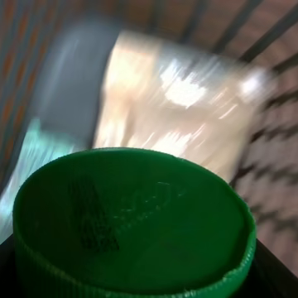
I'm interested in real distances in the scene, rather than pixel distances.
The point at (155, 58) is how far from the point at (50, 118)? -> roughly 12.5 centimetres
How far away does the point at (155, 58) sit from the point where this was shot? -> roughly 27.4 centimetres
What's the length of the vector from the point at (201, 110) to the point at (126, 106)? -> roughly 7.4 centimetres
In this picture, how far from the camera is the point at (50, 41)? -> roughly 25.9 centimetres
